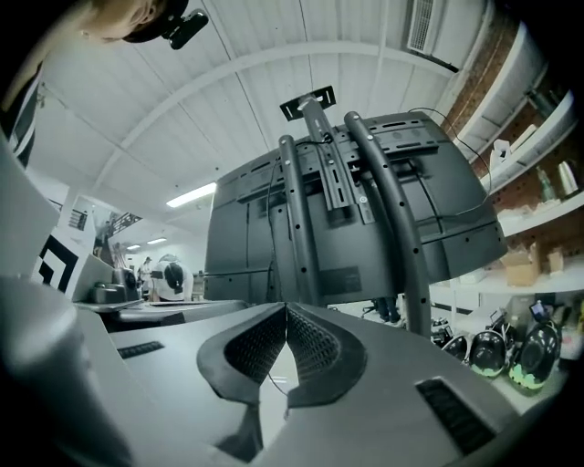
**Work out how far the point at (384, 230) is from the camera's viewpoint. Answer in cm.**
29.4 centimeters

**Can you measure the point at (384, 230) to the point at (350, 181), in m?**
0.159 meters

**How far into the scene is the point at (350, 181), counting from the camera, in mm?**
348 millimeters

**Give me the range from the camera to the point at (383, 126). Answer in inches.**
13.8 inches

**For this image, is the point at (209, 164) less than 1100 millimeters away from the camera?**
No

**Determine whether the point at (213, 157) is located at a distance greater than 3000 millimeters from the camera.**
No

